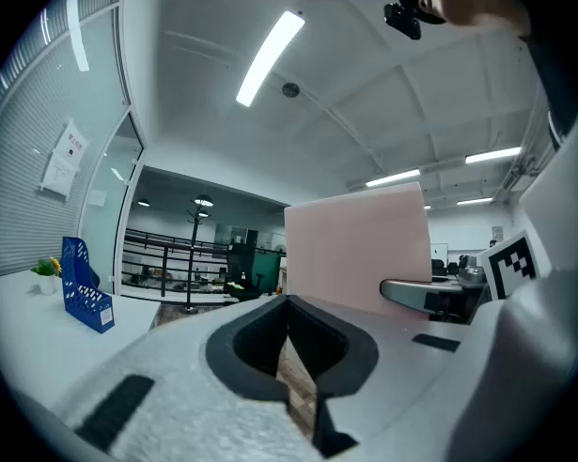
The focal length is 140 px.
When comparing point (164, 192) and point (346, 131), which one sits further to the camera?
point (164, 192)

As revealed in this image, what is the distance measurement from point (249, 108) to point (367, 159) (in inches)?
122.51

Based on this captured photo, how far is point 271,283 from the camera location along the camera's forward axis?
8.729 ft

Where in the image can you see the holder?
(85,288)

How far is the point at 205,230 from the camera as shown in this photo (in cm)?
644.7

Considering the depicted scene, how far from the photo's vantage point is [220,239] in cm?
714.6

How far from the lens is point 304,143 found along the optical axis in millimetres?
3108

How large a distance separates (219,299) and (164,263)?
112.4 centimetres

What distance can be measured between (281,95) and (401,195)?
304.4 centimetres

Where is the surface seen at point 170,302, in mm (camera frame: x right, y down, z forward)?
(-1915, 1193, 1777)

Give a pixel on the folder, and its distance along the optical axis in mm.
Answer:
[356, 251], 201 mm

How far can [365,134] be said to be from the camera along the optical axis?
2524 millimetres

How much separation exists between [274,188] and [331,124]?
1832 millimetres

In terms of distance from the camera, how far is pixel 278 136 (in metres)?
3.052

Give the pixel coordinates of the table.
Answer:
(42, 333)

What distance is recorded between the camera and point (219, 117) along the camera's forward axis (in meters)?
2.285

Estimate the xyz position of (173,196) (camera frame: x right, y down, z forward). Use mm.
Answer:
(-4591, -1334, 4622)

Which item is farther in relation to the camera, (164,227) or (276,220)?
(276,220)

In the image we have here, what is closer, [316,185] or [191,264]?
[191,264]

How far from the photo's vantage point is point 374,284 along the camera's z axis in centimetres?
17.8
